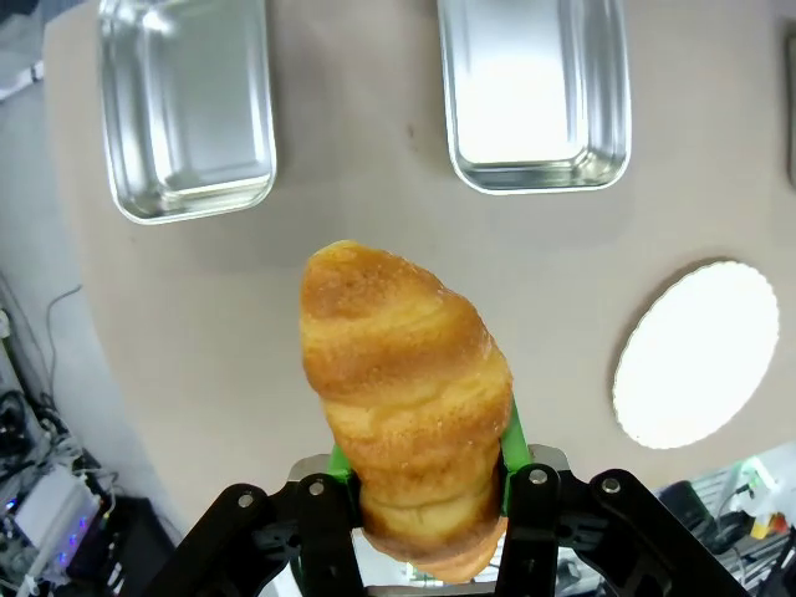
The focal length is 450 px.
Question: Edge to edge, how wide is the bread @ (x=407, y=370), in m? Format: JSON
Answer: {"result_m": 0.048}

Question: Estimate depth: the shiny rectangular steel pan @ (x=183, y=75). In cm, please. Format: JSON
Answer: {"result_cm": 28.9}

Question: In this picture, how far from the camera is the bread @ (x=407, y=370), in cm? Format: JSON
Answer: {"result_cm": 10.3}

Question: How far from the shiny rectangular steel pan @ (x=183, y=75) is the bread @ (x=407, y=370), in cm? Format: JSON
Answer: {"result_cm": 31.5}

